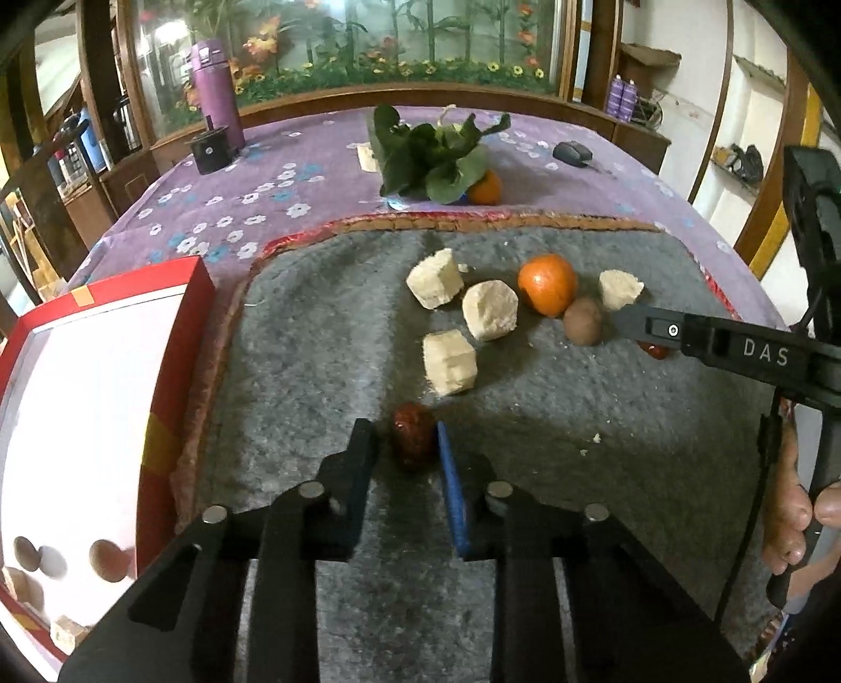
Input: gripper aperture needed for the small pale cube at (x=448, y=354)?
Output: 2.3 cm
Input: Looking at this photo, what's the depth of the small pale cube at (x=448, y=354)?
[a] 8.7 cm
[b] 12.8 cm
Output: b
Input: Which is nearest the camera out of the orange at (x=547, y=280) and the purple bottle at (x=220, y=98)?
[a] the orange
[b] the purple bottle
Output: a
